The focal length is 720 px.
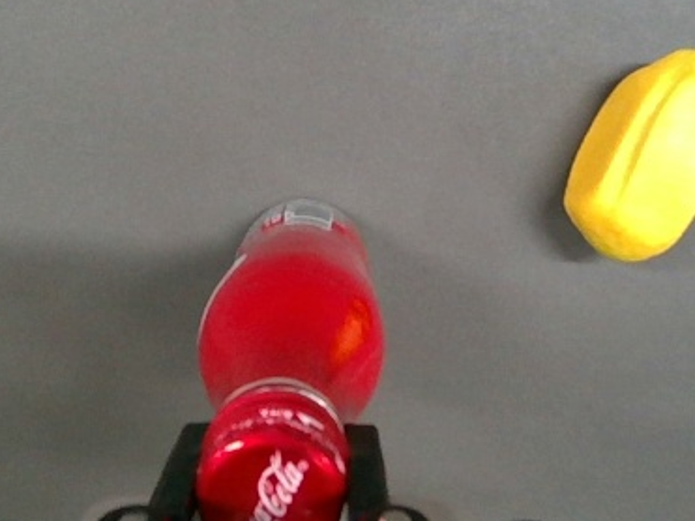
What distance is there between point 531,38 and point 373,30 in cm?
6.4

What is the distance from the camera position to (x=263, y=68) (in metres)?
0.290

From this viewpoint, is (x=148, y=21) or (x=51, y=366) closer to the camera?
(x=148, y=21)

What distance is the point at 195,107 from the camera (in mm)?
292

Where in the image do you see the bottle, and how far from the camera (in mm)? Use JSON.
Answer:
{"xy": [289, 319], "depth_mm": 178}

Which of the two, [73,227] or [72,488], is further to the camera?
[72,488]

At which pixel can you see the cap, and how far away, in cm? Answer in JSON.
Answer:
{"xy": [270, 490], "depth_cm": 12.8}

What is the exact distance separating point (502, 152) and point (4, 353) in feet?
0.766

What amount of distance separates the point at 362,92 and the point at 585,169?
0.094 meters

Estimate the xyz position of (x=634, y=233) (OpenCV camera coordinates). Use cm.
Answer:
(10.6, -1.0, 27.2)

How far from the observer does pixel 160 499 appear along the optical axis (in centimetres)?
12.2

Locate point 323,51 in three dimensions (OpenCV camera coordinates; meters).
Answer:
(-0.010, -0.085, 0.289)

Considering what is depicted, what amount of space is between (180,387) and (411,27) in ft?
0.603

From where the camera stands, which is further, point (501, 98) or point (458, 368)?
point (458, 368)

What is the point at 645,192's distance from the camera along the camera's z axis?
0.873 ft

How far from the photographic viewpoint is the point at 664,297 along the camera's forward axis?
32.2cm

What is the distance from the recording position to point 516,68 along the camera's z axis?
29.5 centimetres

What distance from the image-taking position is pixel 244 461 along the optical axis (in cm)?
12.7

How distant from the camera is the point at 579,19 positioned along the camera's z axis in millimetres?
291
